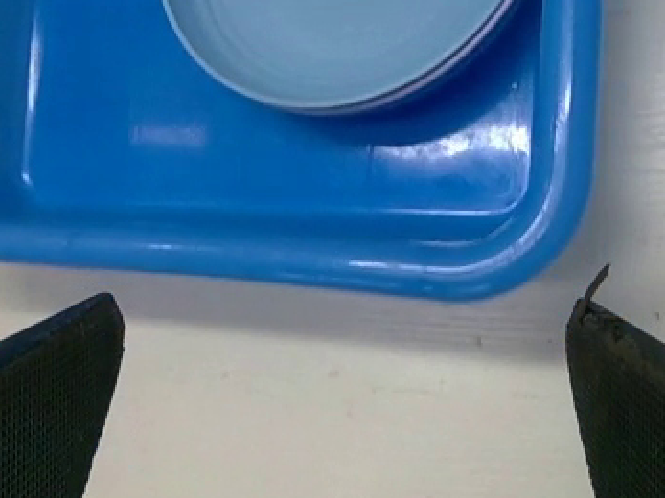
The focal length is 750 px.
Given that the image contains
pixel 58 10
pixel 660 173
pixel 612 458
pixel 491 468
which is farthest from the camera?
pixel 58 10

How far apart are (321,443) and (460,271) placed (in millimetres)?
183

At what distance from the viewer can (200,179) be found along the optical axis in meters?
0.429

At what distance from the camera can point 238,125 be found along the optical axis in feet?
1.378

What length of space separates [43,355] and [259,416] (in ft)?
0.973

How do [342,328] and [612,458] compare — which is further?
[342,328]

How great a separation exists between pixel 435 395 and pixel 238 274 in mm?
137

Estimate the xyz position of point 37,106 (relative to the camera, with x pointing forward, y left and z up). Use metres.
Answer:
(0.483, 0.187, 0.091)

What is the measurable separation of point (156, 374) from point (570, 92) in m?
0.295

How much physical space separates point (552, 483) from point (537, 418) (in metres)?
0.030

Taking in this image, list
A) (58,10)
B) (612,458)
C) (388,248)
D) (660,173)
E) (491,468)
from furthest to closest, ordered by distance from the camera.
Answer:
(58,10) → (491,468) → (660,173) → (388,248) → (612,458)

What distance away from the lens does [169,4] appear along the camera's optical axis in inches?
14.91

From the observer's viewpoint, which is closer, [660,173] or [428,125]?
[660,173]

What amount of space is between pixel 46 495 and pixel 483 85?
0.294m

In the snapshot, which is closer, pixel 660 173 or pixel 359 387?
pixel 660 173

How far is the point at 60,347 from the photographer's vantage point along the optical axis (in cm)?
12.3

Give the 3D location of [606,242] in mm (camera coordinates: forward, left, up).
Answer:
(335, -125, 3)

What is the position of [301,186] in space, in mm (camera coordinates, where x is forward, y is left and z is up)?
(401, 16, 33)

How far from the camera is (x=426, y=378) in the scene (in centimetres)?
36.7

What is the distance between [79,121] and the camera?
1.536 ft

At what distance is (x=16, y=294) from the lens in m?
0.483

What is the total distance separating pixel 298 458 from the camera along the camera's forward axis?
39.3 centimetres

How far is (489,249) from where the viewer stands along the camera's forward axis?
235 mm
